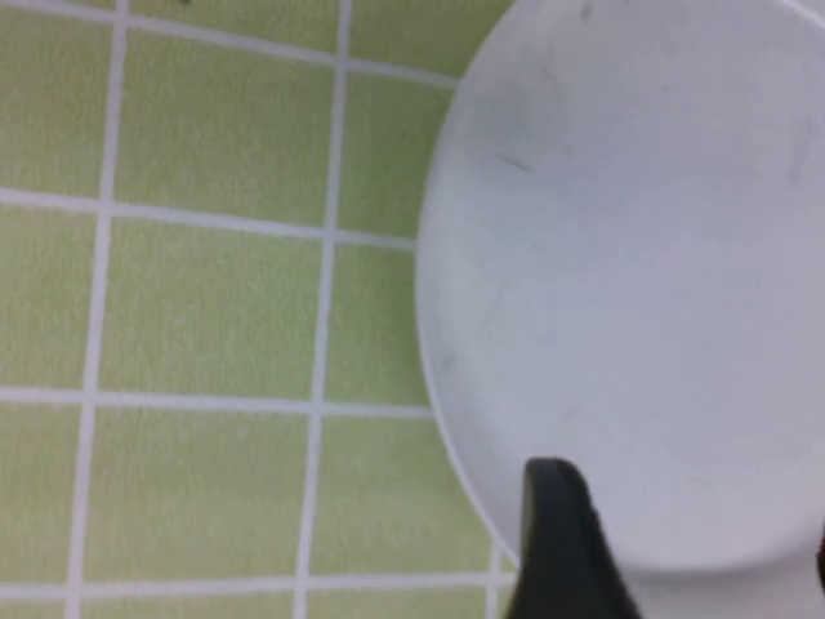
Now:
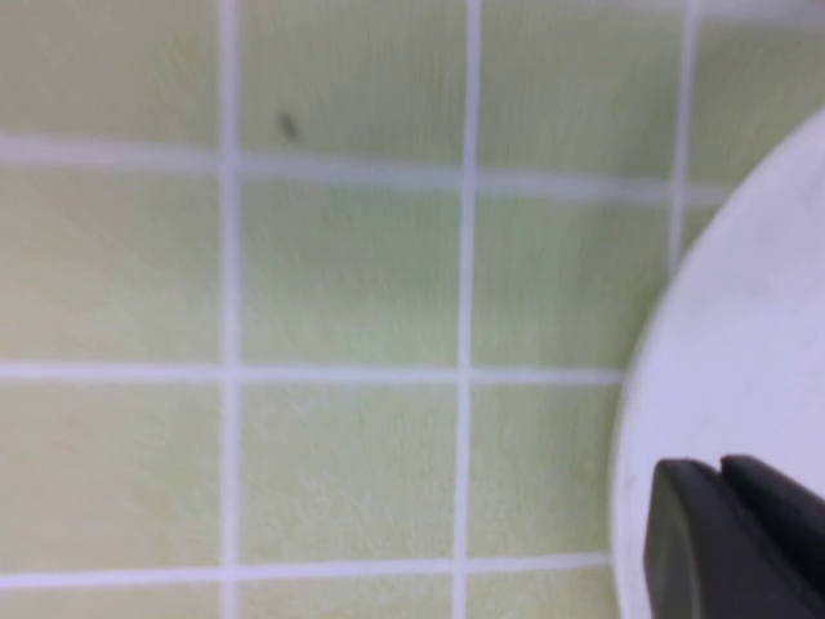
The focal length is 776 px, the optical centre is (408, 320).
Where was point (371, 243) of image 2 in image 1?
[247, 99]
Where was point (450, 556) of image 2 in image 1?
[307, 398]
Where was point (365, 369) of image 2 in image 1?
[236, 217]
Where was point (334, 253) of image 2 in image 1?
[211, 105]
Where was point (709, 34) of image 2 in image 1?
out of view
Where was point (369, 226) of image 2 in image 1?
[246, 83]
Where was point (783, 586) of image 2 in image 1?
on the gripper
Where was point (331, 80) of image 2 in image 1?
out of view
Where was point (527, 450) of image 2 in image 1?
[384, 308]
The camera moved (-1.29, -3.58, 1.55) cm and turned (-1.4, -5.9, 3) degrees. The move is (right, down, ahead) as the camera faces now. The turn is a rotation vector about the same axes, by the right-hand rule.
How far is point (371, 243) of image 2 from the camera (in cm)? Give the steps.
Match in image 1: (247, 99)
Lens distortion: small
With the camera's turn undone = (247, 99) rotated by (1.4, 5.9, -3) degrees = (316, 89)
Disparity in y = 89 - 243 = -154 px
Pixels from centre = 89 - 320 = -231 px
Depth = (focal length · move down - pixels from centre · move ahead) / disparity = (776 · (-3.58) - (-231) · 1.55) / (-154) = (-2778.08 - (-358.05)) / (-154) = -2420.03 / (-154) = 15.7 cm
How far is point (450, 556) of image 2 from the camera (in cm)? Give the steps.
Match in image 1: (307, 398)
Lens distortion: small
With the camera's turn undone = (307, 398) rotated by (1.4, 5.9, -3) degrees = (391, 381)
Disparity in y = 381 - 556 = -175 px
Pixels from centre = 381 - 320 = 61 px
Depth = (focal length · move down - pixels from centre · move ahead) / disparity = (776 · (-3.58) - 61 · 1.55) / (-175) = (-2778.08 - 94.55) / (-175) = -2872.63 / (-175) = 16.4 cm
